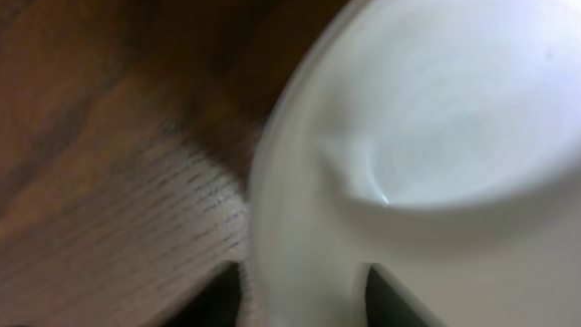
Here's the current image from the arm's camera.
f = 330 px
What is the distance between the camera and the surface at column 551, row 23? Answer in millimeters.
83 millimeters
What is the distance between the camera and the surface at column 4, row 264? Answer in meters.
0.120 meters
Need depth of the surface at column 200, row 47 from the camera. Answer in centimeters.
8.9 centimeters
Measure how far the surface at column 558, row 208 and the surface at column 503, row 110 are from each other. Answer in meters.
0.043 meters
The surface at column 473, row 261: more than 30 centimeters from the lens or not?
no
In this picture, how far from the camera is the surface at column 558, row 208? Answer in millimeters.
104 millimeters
